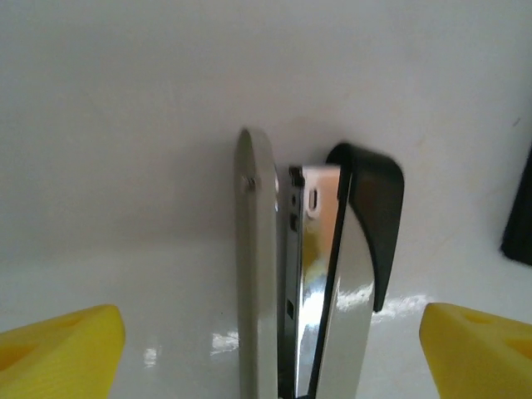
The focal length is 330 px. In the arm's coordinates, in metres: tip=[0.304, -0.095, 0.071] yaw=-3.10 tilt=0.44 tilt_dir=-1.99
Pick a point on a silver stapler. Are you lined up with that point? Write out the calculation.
Silver stapler: at (287, 274)
Spot straight below the gripper: (262, 301)
Gap right in the image ≈ 0.014 m
Gap up in the image ≈ 0.001 m
Image right, in the arm's axes = (cos(yaw), sin(yaw)) = (cos(-3.10), sin(-3.10)) = (-0.999, -0.042)
Image up, in the arm's axes = (-sin(yaw), cos(yaw)) = (0.042, -0.999)
Move = gap right × image right + gap up × image up = 0.014 × (-0.999, -0.042) + 0.001 × (0.042, -0.999) = (-0.014, -0.002) m
Goal = tip + move = (0.304, -0.095) + (-0.014, -0.002) = (0.290, -0.097) m
Length of the move = √((-0.014)² + (-0.002)²) = 0.014 m
Lined up (within 0.02 m)? 0.014 < 0.02, so yes
